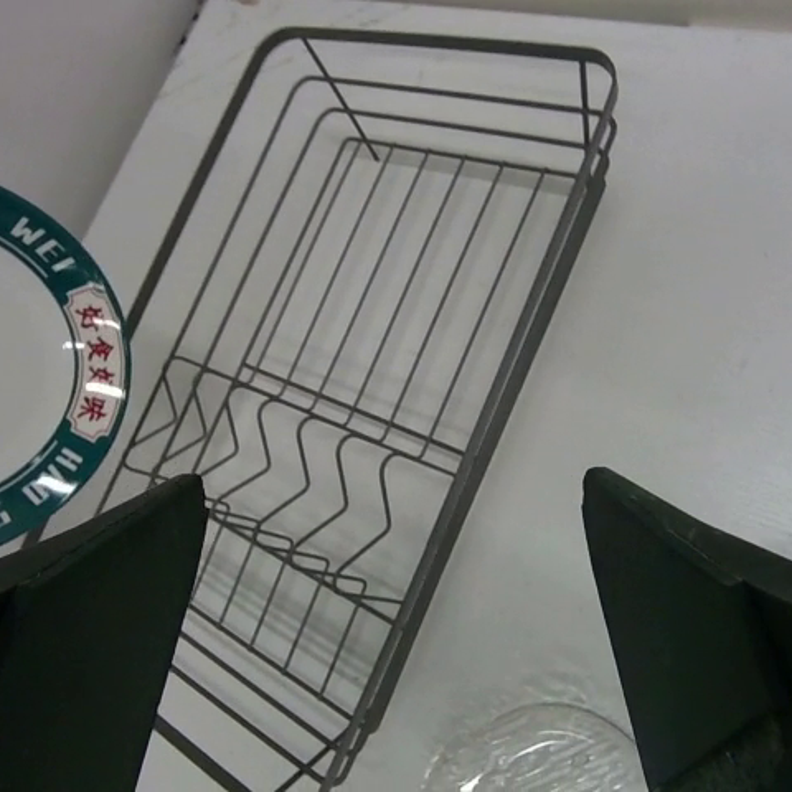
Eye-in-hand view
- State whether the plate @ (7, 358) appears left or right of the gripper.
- For the plate @ (7, 358), it's left.
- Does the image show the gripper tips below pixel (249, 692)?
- No.
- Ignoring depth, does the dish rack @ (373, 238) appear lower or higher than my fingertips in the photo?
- In the photo, the dish rack @ (373, 238) appears higher than the fingertips.
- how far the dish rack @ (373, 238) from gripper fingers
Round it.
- Estimated at 37 cm.
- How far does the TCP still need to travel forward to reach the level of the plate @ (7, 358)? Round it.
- Something like 16 cm.
